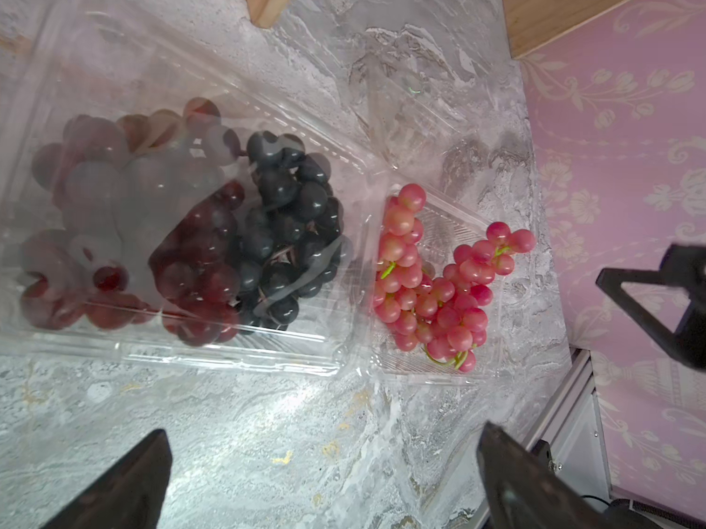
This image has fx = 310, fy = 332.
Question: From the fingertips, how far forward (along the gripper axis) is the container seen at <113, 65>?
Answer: About 14 centimetres

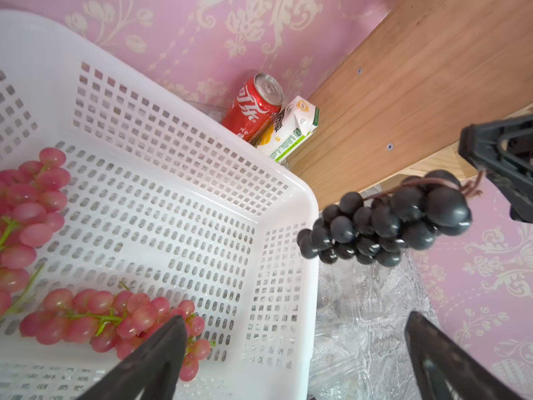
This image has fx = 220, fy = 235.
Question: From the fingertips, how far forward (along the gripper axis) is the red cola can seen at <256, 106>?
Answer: About 30 centimetres

